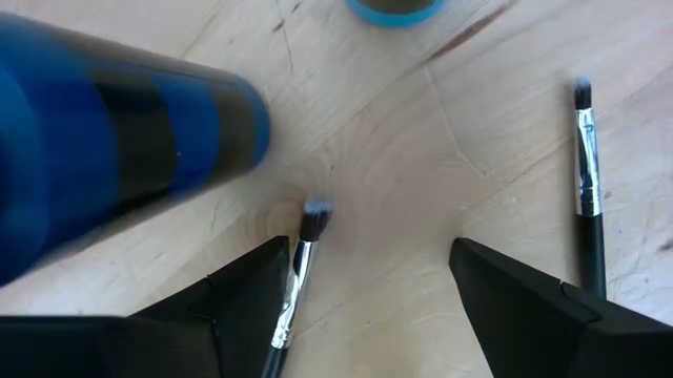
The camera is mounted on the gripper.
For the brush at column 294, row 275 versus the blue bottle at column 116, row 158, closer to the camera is the blue bottle.
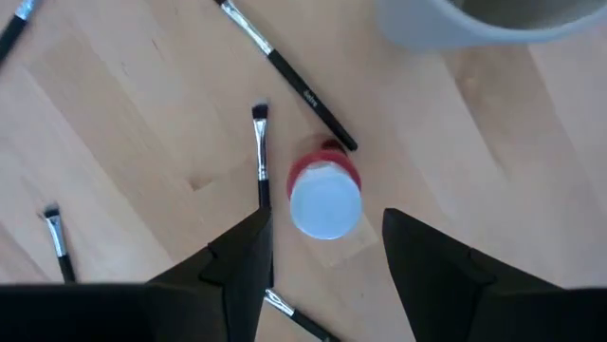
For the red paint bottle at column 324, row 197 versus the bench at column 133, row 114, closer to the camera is the red paint bottle.
